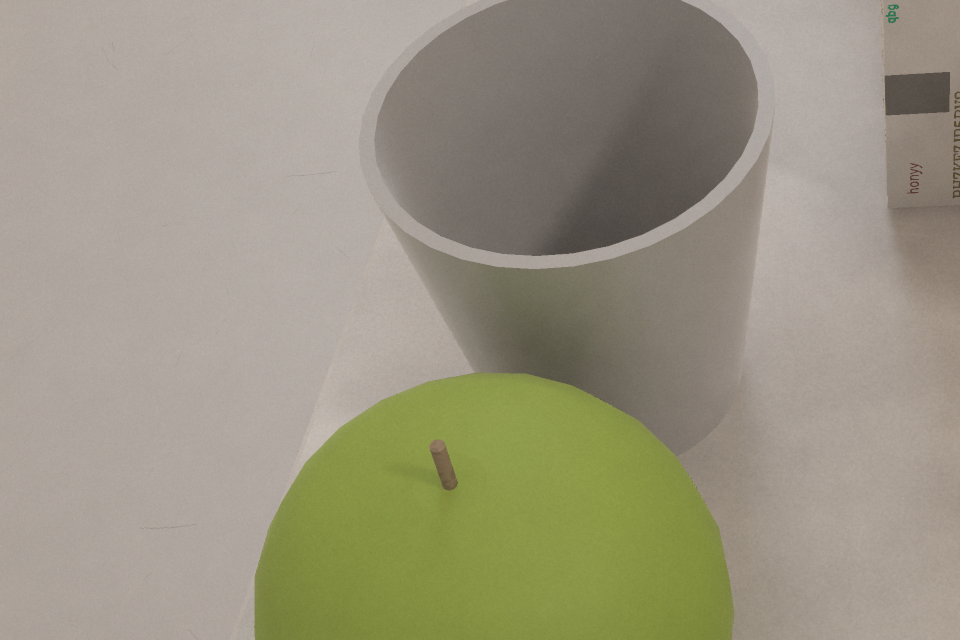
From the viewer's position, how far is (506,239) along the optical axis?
388mm

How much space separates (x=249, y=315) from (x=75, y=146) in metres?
0.312

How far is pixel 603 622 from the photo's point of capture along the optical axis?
27.7 cm

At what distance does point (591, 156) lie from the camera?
383 mm

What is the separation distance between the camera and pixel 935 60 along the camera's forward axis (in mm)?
372

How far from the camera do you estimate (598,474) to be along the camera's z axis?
288 millimetres

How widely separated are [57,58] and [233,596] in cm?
70.4

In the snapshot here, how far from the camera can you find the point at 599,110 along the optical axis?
37.5 cm

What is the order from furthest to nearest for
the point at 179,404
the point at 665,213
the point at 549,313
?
the point at 179,404, the point at 665,213, the point at 549,313

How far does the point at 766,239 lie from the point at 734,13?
7.9 cm

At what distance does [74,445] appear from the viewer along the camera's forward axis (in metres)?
1.485

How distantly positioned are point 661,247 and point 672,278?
1.1cm

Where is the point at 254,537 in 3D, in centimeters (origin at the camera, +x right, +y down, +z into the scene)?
(-17.4, 16.7, 139.1)

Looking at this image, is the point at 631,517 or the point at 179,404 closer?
the point at 631,517

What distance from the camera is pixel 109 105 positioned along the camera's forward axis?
1760 millimetres

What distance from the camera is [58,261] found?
5.350 ft

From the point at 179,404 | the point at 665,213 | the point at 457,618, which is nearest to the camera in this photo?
the point at 457,618

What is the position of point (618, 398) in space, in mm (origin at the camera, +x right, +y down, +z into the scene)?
(27, 15, 348)

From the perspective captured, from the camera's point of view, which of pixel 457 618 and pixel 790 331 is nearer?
pixel 457 618

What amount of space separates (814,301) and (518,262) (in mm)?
106

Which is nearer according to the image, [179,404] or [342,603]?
[342,603]

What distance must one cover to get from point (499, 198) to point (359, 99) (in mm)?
1333

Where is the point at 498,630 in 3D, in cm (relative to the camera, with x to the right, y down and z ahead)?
(0.3, 4.7, 27.3)
